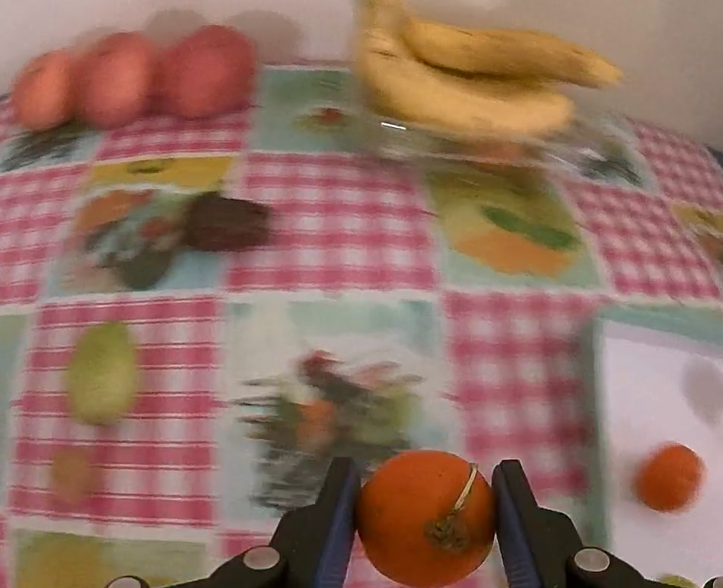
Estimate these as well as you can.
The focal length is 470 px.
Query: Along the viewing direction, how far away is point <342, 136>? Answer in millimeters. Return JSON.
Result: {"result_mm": 344}
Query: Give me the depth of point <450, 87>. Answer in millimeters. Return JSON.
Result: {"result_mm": 276}
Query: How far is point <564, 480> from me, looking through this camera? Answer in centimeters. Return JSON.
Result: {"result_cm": 21.7}
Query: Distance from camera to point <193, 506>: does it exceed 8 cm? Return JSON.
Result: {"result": true}
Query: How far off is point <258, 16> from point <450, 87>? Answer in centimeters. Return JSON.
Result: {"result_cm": 20.9}
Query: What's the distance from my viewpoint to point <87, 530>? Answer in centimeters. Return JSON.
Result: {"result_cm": 17.9}
